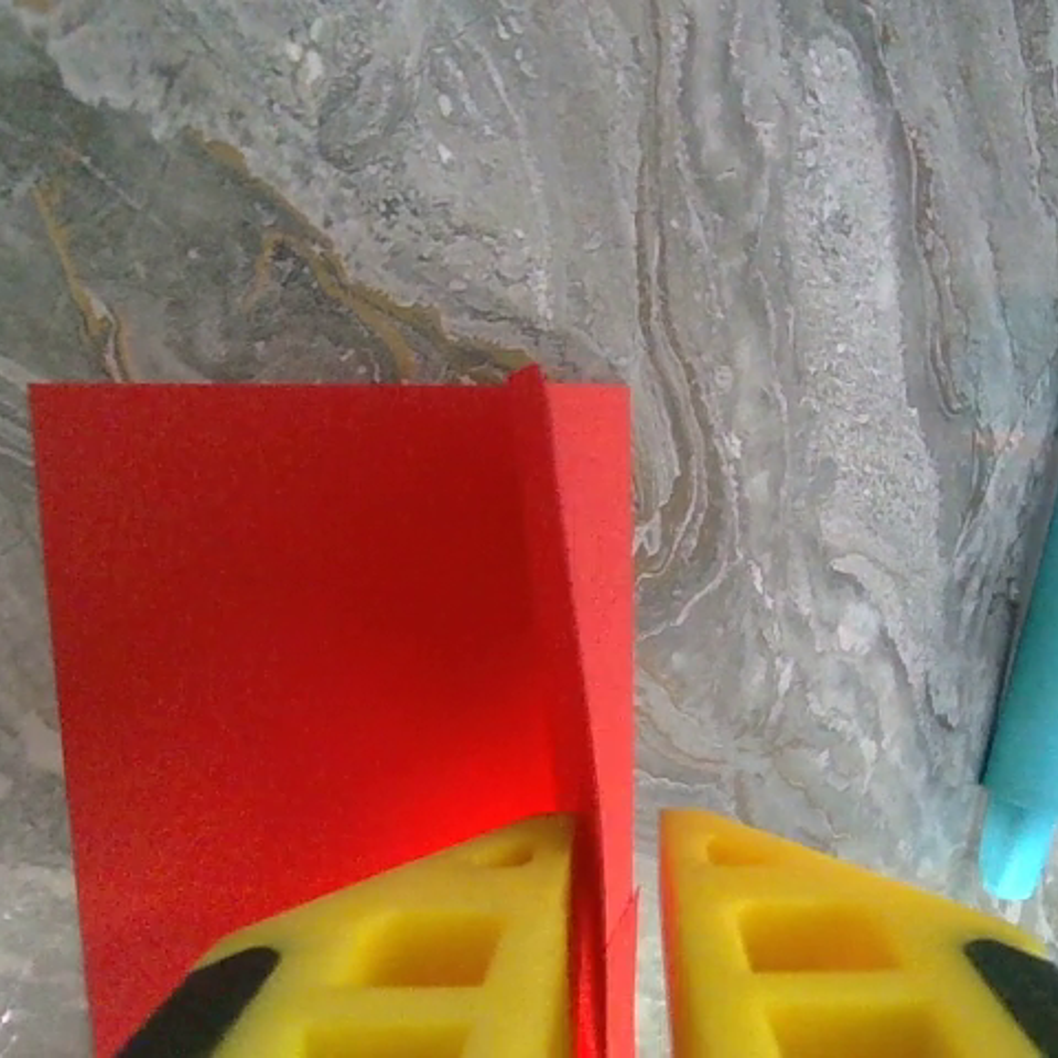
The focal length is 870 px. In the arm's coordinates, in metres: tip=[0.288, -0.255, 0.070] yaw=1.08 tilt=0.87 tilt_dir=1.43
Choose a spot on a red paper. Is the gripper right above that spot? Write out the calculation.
Red paper: pixel (342, 638)
Spot straight below the gripper: (403, 751)
Error right in the image: about -0.006 m
Error up in the image: about 0.017 m
Image right, in the arm's axes = (cos(yaw), sin(yaw)) = (cos(1.08), sin(1.08)) = (0.471, 0.882)
Image up, in the arm's axes = (-sin(yaw), cos(yaw)) = (-0.882, 0.471)
Move = error right * image right + error up * image up = -0.006 * (0.471, 0.882) + 0.017 * (-0.882, 0.471) = (-0.018, 0.003) m
Goal = tip + move = (0.288, -0.255) + (-0.018, 0.003) = (0.270, -0.252) m
Length of the move = sqrt((-0.018)^2 + 0.003^2) = 0.018 m
Lined up (within 0.02 m)? 0.018 < 0.02, so yes
